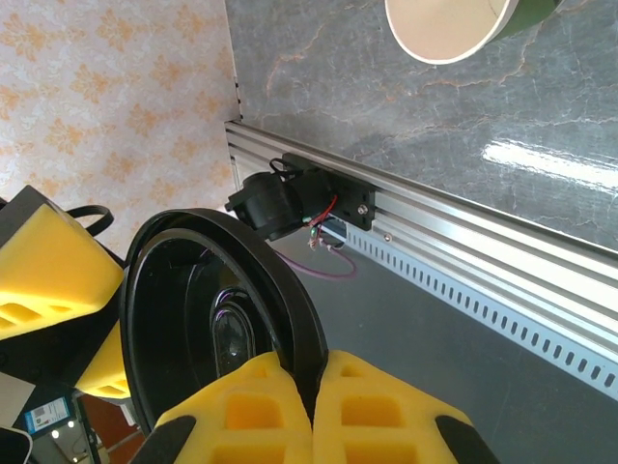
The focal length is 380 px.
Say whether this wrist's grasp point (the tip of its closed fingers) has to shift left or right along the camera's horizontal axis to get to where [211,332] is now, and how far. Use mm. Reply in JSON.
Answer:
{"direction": "left", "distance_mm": 36}

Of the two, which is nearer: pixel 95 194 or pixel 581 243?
pixel 581 243

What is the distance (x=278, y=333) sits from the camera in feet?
0.27

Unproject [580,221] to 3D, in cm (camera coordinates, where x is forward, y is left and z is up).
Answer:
(30.9, -22.1, 0.6)

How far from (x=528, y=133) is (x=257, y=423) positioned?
0.33 m

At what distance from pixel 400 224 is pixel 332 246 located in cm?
16.7

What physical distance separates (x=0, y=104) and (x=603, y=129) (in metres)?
0.72

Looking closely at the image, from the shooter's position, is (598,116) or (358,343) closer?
(598,116)

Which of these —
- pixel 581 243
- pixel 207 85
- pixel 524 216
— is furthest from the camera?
pixel 207 85

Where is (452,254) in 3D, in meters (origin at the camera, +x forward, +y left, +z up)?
(0.431, -0.160, -0.030)

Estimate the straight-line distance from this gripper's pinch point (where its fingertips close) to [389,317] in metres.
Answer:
0.50

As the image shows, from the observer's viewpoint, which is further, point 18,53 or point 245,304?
point 18,53

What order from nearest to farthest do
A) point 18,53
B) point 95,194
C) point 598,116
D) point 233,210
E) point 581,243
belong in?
1. point 598,116
2. point 581,243
3. point 233,210
4. point 18,53
5. point 95,194

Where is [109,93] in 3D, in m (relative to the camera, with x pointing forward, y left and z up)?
(0.622, 0.338, 0.225)

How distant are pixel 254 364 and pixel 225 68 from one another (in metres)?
0.75

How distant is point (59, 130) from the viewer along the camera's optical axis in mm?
597

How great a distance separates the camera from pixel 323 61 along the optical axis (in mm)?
480

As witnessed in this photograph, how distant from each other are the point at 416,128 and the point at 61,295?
1.204ft

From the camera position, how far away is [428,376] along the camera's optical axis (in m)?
0.55

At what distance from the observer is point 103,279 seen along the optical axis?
0.12 metres

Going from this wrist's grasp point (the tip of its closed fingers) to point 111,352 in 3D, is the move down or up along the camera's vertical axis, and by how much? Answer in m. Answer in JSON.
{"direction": "down", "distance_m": 0.021}

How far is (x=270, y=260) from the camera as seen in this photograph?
8.7 centimetres

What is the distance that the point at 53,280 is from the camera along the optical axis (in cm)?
11.8

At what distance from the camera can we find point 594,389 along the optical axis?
1.167 ft

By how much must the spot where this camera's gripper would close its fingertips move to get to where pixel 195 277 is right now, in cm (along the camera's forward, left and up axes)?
(3.9, 4.1, 1.8)

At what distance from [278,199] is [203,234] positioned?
0.38 metres

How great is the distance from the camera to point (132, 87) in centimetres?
64.1
